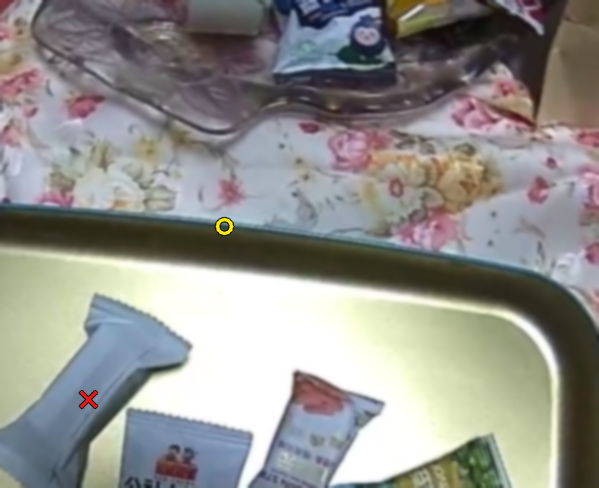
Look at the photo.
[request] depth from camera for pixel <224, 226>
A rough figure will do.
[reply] 0.24m
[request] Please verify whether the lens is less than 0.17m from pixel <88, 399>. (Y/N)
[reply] N
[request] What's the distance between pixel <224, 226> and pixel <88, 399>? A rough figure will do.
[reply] 0.08m
